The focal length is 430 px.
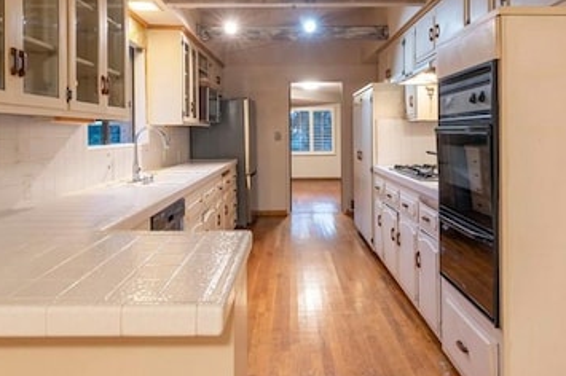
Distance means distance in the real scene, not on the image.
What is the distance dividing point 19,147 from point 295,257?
2919 mm

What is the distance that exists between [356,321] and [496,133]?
170cm

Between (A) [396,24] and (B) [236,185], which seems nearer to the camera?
(A) [396,24]

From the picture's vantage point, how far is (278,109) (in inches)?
252

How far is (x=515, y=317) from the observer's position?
1.76m

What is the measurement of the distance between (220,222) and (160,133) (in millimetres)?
1056

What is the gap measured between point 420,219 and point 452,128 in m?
0.86

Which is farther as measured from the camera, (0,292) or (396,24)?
(396,24)

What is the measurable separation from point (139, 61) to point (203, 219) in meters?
1.62

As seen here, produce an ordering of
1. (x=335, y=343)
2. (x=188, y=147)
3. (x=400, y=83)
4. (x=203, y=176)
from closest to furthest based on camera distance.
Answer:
(x=335, y=343)
(x=203, y=176)
(x=400, y=83)
(x=188, y=147)

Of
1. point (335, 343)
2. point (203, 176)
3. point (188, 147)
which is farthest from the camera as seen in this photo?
point (188, 147)

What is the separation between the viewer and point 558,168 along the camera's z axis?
1701 millimetres

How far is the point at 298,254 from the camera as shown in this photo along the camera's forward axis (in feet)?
14.9

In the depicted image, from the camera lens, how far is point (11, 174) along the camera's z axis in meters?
1.93

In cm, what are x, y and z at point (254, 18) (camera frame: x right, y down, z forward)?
(-36, -212, 521)

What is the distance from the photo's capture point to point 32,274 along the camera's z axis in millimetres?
1045

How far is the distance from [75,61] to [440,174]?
1904 mm

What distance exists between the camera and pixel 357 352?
2563 millimetres

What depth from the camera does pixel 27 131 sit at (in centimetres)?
204

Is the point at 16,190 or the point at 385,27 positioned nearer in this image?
the point at 16,190

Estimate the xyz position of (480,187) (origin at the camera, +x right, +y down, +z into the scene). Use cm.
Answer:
(85, -1, 187)

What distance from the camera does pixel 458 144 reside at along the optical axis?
2072mm

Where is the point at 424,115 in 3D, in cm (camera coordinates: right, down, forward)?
(126, -66, 379)
